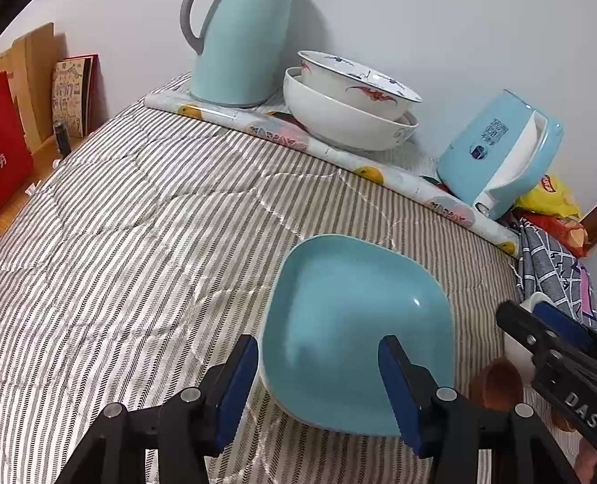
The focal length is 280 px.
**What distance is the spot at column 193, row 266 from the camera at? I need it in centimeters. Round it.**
About 21 cm from the camera.

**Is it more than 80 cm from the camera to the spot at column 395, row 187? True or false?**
False

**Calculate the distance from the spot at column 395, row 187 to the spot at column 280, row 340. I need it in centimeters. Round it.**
It's about 24 cm.

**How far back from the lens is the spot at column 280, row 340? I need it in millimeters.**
I'd estimate 174 mm.

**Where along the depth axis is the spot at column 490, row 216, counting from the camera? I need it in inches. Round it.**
It's 14 in away.

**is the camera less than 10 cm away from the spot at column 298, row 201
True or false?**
False

